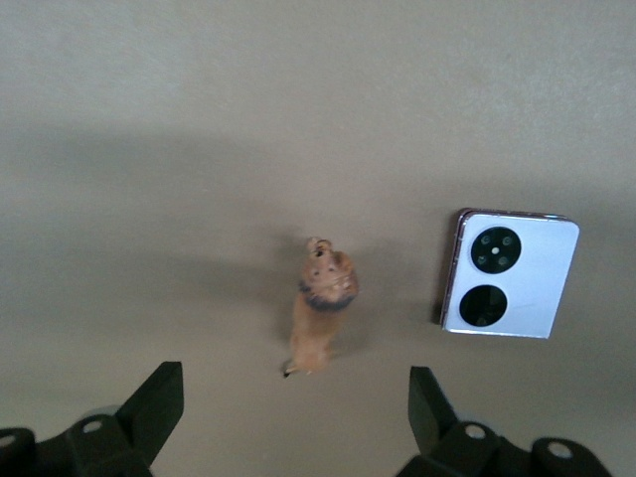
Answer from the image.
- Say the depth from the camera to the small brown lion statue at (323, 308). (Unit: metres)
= 0.199
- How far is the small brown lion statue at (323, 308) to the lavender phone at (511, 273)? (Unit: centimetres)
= 12.9
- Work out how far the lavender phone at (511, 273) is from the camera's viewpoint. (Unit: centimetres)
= 24.4
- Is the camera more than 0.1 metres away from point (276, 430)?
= Yes
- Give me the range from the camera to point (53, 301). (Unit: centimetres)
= 28.4
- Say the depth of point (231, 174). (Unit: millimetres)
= 249
